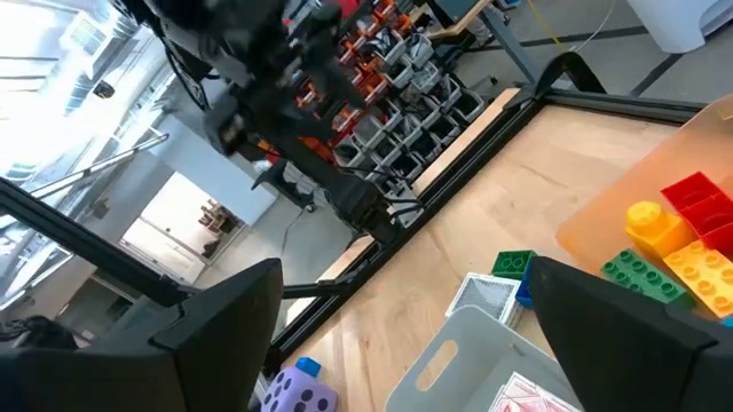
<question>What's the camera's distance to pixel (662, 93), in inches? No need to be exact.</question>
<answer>65 inches</answer>
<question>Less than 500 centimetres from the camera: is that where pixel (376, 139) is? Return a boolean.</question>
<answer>true</answer>
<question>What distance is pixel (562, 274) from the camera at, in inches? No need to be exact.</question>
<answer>4 inches</answer>
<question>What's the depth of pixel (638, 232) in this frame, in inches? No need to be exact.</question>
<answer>12 inches</answer>
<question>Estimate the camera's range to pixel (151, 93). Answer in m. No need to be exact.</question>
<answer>4.56 metres</answer>
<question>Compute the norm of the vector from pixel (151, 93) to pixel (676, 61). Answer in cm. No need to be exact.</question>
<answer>507 centimetres</answer>
